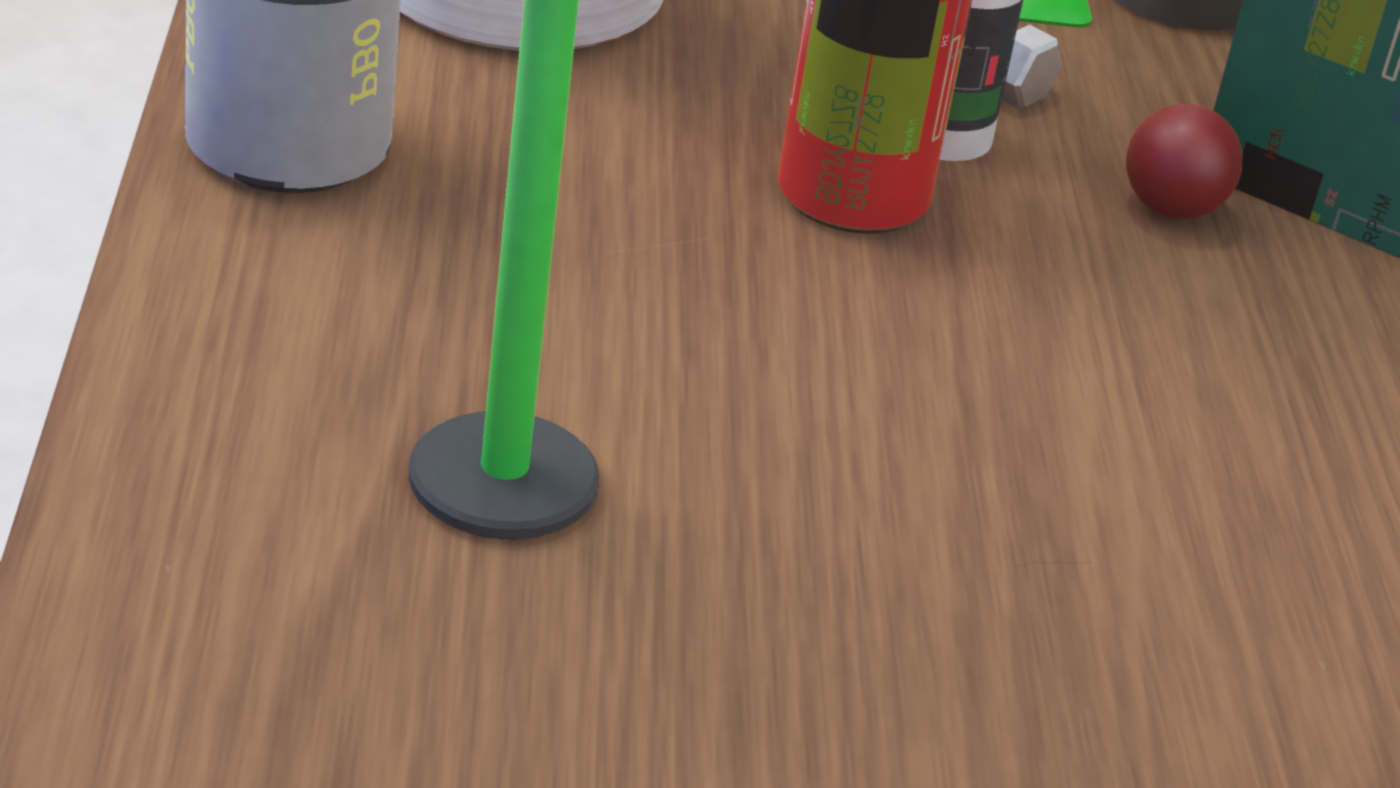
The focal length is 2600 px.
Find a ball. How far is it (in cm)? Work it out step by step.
Location: (1184, 161)
Edge pixels: (1126, 161), (1241, 161)
Size in pixels = 1241 - 1126 = 115 px
Actual size ~ 4.8 cm
Depth = focal length * actual size / size in pixels = 2600 * 4.8 / 115 = 108.5 cm
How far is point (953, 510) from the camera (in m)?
0.94
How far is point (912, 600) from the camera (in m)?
0.90
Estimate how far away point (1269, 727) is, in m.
0.87
